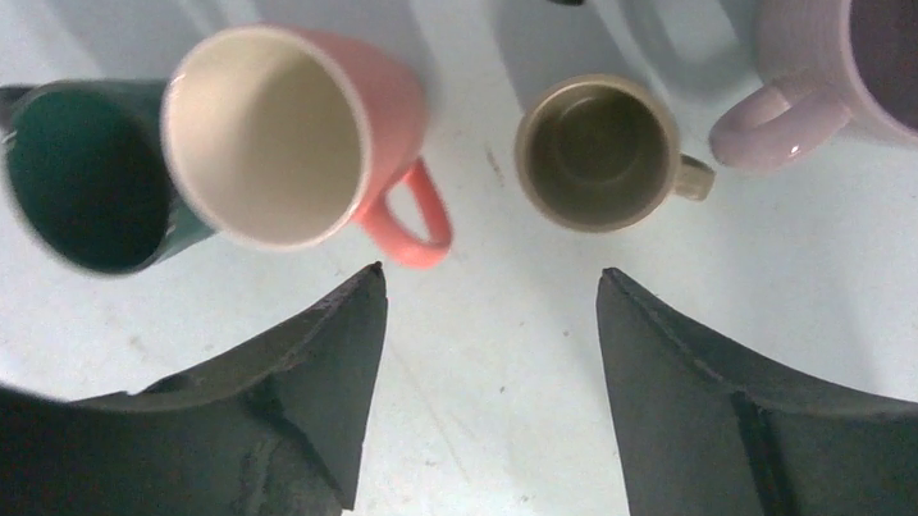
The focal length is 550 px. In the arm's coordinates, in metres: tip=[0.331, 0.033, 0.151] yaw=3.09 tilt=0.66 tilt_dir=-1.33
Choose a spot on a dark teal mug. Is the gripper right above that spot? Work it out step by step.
Dark teal mug: pixel (101, 205)
Going straight down, the gripper lands at: (538, 200)
Offset right in the image ~ -0.224 m
Offset up in the image ~ -0.015 m
Image right, in the arm's axes = (cos(yaw), sin(yaw)) = (cos(3.09), sin(3.09)) = (-0.999, 0.052)
Image up, in the arm's axes = (-sin(yaw), cos(yaw)) = (-0.052, -0.999)
Move = offset right * image right + offset up * image up = -0.224 * (-0.999, 0.052) + (-0.015) * (-0.052, -0.999) = (0.225, 0.003) m
Goal = tip + move = (0.331, 0.033) + (0.225, 0.003) = (0.556, 0.036) m
Distance to move = sqrt(0.225**2 + 0.003**2) = 0.225 m
Lined up (within 0.02 m)? 0.225 >= 0.02, so no
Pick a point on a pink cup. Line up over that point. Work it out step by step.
Pink cup: pixel (896, 23)
Going straight down, the gripper lands at: (538, 200)
Offset right in the image ~ 0.147 m
Offset up in the image ~ 0.075 m
Image right, in the arm's axes = (cos(yaw), sin(yaw)) = (cos(3.09), sin(3.09)) = (-0.999, 0.052)
Image up, in the arm's axes = (-sin(yaw), cos(yaw)) = (-0.052, -0.999)
Move = offset right * image right + offset up * image up = 0.147 * (-0.999, 0.052) + 0.075 * (-0.052, -0.999) = (-0.151, -0.067) m
Goal = tip + move = (0.331, 0.033) + (-0.151, -0.067) = (0.180, -0.034) m
Distance to move = sqrt((-0.151)**2 + (-0.067)**2) = 0.165 m
Lined up before the move (within 0.02 m)? 0.165 >= 0.02, so no
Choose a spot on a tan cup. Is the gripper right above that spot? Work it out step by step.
Tan cup: pixel (602, 164)
Going straight down, the gripper lands at: (538, 200)
Offset right in the image ~ 0.025 m
Offset up in the image ~ 0.008 m
Image right, in the arm's axes = (cos(yaw), sin(yaw)) = (cos(3.09), sin(3.09)) = (-0.999, 0.052)
Image up, in the arm's axes = (-sin(yaw), cos(yaw)) = (-0.052, -0.999)
Move = offset right * image right + offset up * image up = 0.025 * (-0.999, 0.052) + 0.008 * (-0.052, -0.999) = (-0.025, -0.007) m
Goal = tip + move = (0.331, 0.033) + (-0.025, -0.007) = (0.306, 0.026) m
Distance to move = sqrt((-0.025)**2 + (-0.007)**2) = 0.026 m
Lined up (within 0.02 m)? 0.026 >= 0.02, so no
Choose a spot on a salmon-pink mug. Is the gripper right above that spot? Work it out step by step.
Salmon-pink mug: pixel (293, 124)
Going straight down, the gripper lands at: (538, 200)
Offset right in the image ~ -0.125 m
Offset up in the image ~ 0.027 m
Image right, in the arm's axes = (cos(yaw), sin(yaw)) = (cos(3.09), sin(3.09)) = (-0.999, 0.052)
Image up, in the arm's axes = (-sin(yaw), cos(yaw)) = (-0.052, -0.999)
Move = offset right * image right + offset up * image up = -0.125 * (-0.999, 0.052) + 0.027 * (-0.052, -0.999) = (0.123, -0.033) m
Goal = tip + move = (0.331, 0.033) + (0.123, -0.033) = (0.454, 0.000) m
Distance to move = sqrt(0.123**2 + (-0.033)**2) = 0.127 m
Lined up (within 0.02 m)? 0.127 >= 0.02, so no
